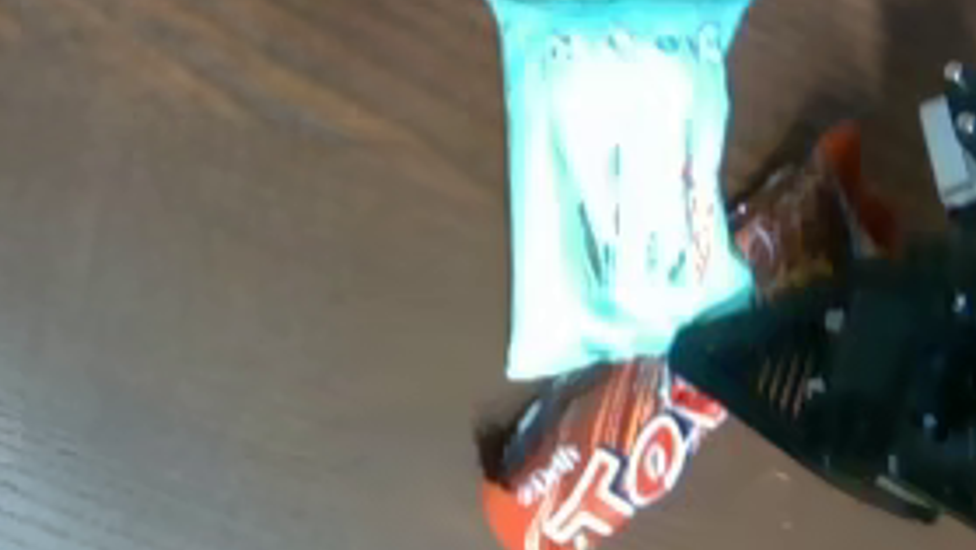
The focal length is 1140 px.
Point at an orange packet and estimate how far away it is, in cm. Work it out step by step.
Pixel: (585, 460)
Edge pixels: (495, 530), (675, 380)
Span in the image = sqrt((675 - 495)**2 + (530 - 380)**2) = 234 px
True span ~ 7.7 cm
Depth = focal length * true span / span in the image = 1140 * 7.7 / 234 = 37.5 cm
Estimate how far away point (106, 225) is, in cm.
35.8
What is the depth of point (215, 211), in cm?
36.4
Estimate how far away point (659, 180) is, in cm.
35.5
